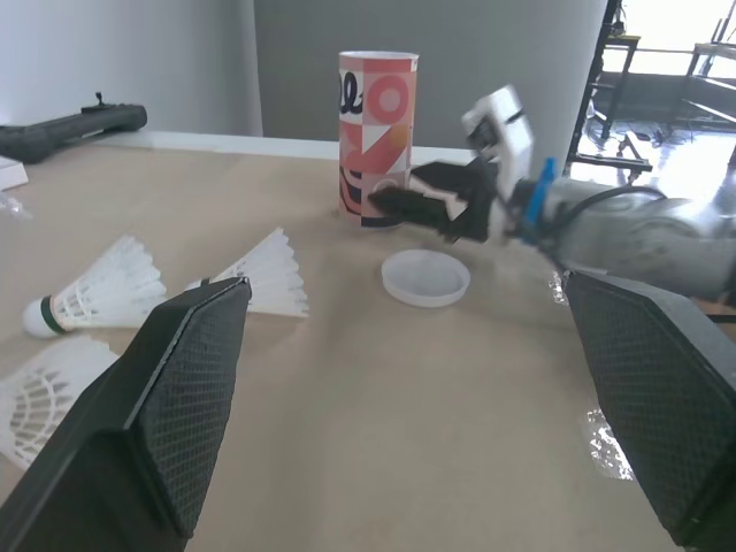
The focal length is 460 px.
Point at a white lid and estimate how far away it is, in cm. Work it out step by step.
Pixel: (420, 276)
Endpoints: (383, 278), (469, 278)
Apparent span = 469 - 383 = 86 px
Actual span ≈ 7.0 cm
Distance = focal length × actual span / apparent span = 460 × 7.0 / 86 = 37.4 cm
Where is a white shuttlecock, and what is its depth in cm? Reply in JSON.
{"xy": [121, 288], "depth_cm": 29.3}
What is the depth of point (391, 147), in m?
0.415
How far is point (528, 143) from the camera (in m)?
0.361
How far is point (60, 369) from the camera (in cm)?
22.9
